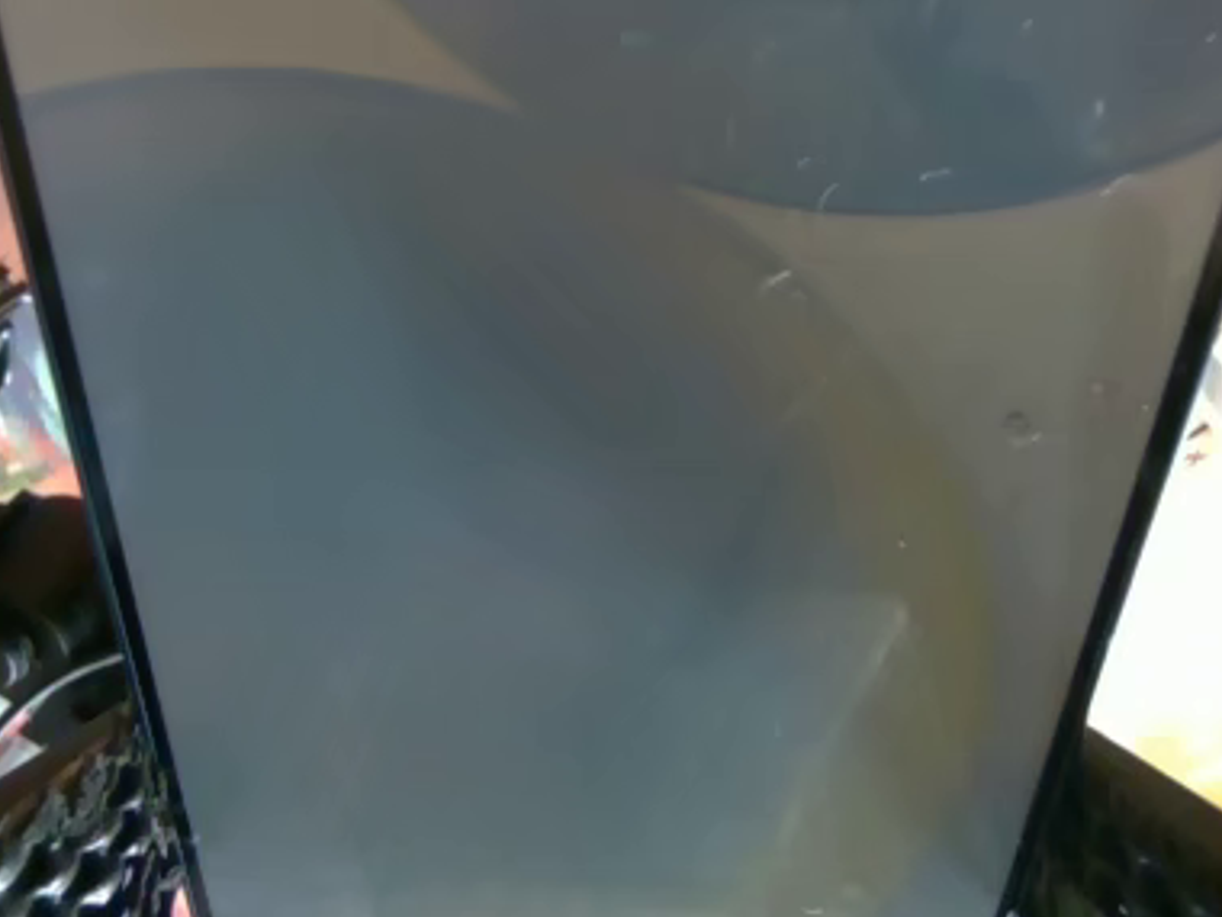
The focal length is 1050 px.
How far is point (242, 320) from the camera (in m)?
0.067
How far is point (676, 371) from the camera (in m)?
0.068
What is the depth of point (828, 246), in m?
0.064
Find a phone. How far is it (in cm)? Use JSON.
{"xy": [638, 165], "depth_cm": 6.2}
